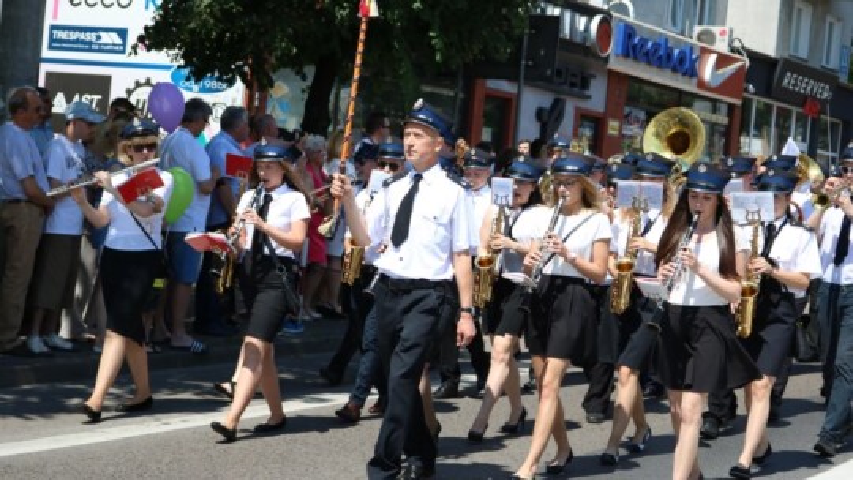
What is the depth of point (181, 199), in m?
10.46
